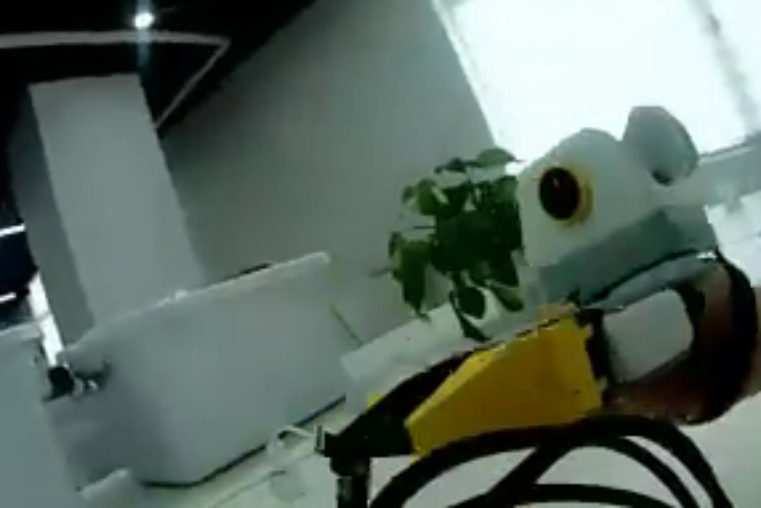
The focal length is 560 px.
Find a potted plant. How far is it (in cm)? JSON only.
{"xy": [461, 243], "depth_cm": 95.7}
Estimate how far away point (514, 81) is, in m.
2.42
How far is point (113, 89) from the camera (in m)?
3.01
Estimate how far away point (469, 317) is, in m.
1.08
